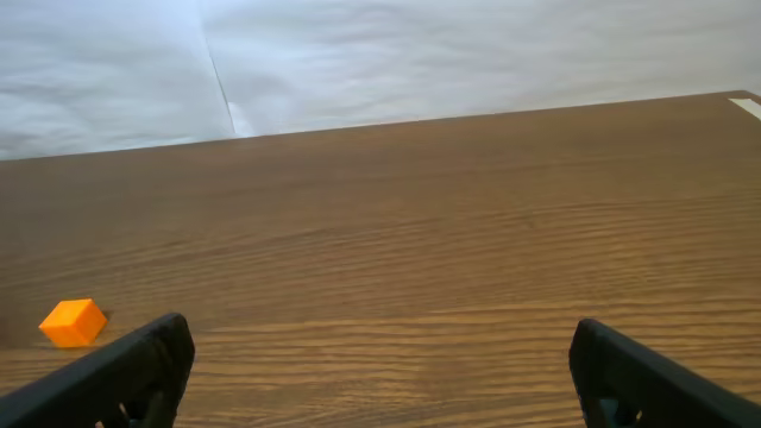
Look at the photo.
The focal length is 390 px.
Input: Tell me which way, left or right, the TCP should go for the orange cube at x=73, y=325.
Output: left
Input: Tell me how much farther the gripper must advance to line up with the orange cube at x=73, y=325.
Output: about 14.5 cm
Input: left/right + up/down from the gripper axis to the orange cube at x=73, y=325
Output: left 23.8 cm; down 14.0 cm
